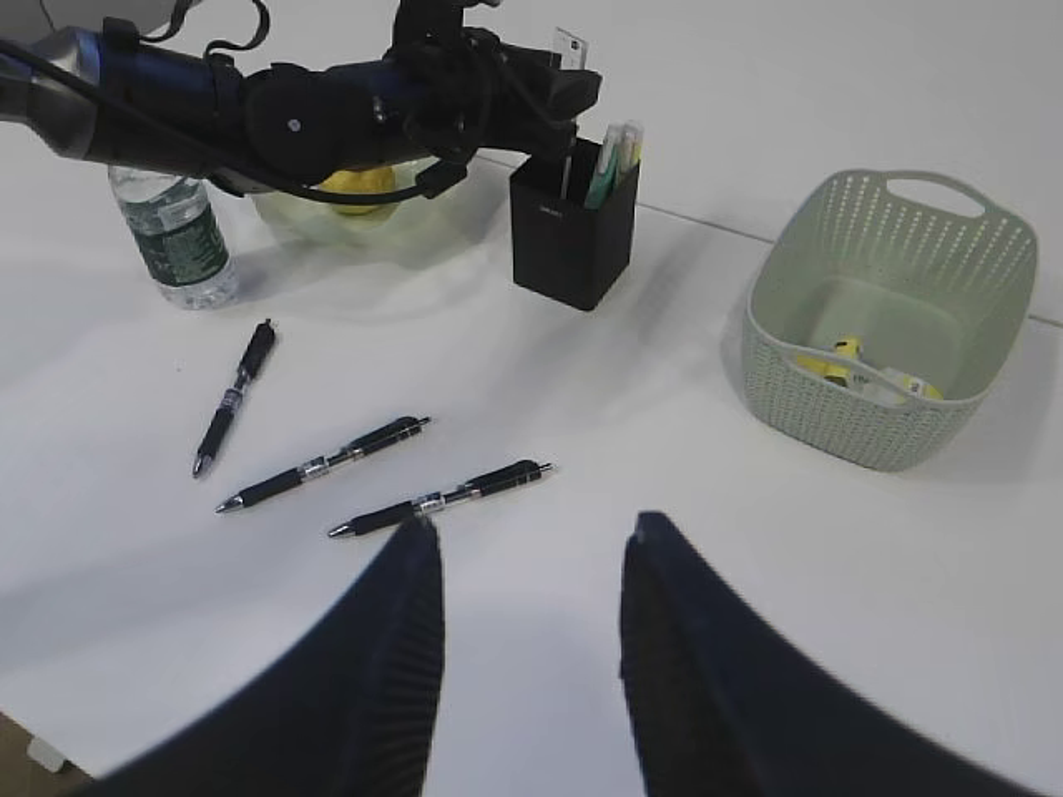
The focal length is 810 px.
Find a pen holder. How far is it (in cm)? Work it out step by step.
Position in the image: (570, 248)
Opposite edges: (562, 301), (579, 140)
Apparent span = √((579 − 562)² + (301 − 140)²) = 162 px
Physical span ≈ 12.3 cm
Distance from the camera = focal length × physical span ÷ apparent span = 810 × 12.3 ÷ 162 = 61.5 cm
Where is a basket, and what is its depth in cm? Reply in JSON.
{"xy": [894, 273], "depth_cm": 64.1}
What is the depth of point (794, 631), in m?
0.466
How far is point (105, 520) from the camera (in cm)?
52.7
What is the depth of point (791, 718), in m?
0.070
